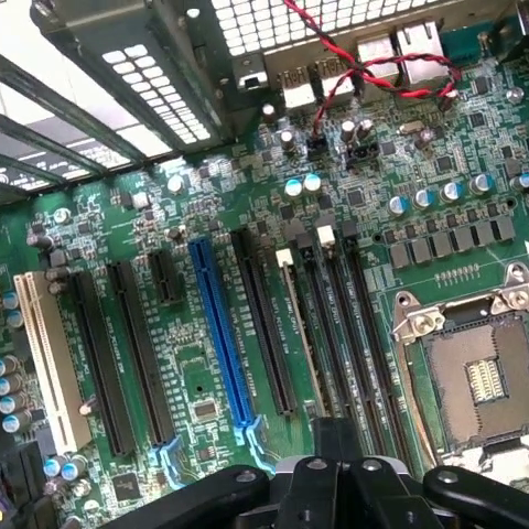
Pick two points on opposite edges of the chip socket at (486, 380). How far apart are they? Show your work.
Actual size ~ 5.7 cm
Edge pixels: (473, 324), (500, 440)
Apparent size = sqrt((500 - 473)**2 + (440 - 324)**2) = 119 px
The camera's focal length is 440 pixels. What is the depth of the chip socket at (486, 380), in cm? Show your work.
Depth = focal length * actual size / apparent size = 440 * 5.7 / 119 = 21.1 cm
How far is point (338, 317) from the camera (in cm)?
20.9
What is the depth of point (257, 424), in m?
0.201
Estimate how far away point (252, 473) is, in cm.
9.4
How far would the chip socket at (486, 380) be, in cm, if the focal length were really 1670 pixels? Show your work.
Depth = focal length * actual size / apparent size = 1670 * 5.7 / 119 = 80.0 cm
